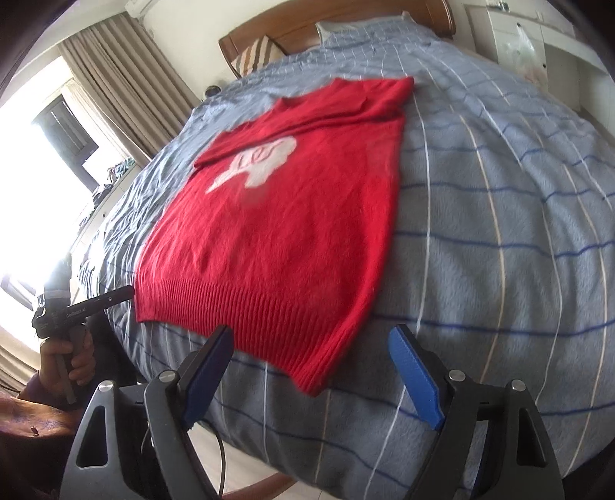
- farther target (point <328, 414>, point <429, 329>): point <328, 414>
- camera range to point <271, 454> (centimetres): 14.7
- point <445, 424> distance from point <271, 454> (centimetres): 16.8
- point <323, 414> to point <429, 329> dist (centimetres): 8.6
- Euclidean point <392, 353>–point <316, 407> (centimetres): 7.1
